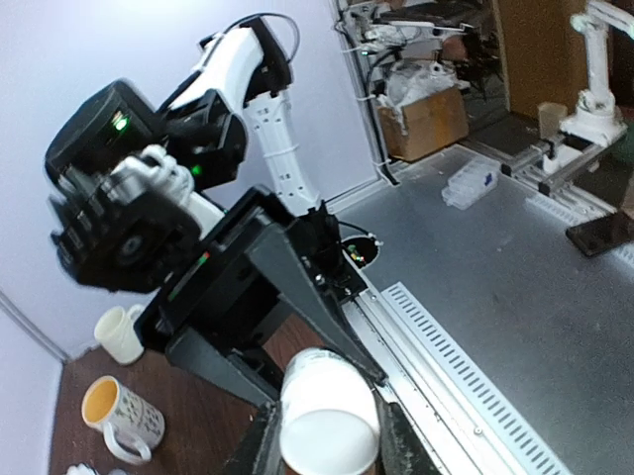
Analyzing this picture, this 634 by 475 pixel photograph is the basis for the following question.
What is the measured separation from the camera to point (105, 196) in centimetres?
7.1

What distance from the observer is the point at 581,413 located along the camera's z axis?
0.289m

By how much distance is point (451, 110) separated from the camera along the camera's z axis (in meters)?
0.801

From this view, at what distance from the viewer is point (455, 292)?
1.640ft

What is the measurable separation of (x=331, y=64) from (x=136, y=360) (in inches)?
29.96

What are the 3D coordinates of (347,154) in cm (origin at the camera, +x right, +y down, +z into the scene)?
(5.0, -21.9, 77.0)

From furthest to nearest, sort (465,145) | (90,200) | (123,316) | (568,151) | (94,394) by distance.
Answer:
(465,145) > (568,151) > (123,316) > (94,394) > (90,200)

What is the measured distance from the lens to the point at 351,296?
563 millimetres

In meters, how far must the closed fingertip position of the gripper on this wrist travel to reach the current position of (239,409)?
0.437

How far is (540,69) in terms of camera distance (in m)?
1.981

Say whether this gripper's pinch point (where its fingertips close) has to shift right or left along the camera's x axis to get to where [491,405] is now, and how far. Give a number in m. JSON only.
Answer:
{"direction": "right", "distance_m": 0.205}

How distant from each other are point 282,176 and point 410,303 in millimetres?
281

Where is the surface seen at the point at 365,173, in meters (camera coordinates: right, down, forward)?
(0.096, -0.183, 0.813)

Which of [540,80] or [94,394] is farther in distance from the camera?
[540,80]

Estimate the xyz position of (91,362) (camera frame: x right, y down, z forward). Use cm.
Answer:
(-57.1, 28.1, 64.1)

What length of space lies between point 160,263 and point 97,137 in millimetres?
100

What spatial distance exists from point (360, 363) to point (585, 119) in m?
0.897

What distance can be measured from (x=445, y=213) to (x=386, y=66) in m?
0.416

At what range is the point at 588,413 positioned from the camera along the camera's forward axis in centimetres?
28.4

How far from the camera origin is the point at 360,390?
3.56 inches

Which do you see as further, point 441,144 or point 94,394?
point 441,144

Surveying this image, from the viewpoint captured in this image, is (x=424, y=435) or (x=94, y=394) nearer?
(x=424, y=435)

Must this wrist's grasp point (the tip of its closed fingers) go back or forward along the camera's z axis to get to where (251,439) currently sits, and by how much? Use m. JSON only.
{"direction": "back", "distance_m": 0.023}

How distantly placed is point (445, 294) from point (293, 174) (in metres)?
0.301

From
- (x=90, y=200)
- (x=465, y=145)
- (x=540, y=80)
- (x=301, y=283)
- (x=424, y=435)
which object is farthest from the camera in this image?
(x=540, y=80)

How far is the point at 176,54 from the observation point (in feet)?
1.724

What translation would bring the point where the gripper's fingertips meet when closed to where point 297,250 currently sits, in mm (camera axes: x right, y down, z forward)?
(-13, -51, 49)
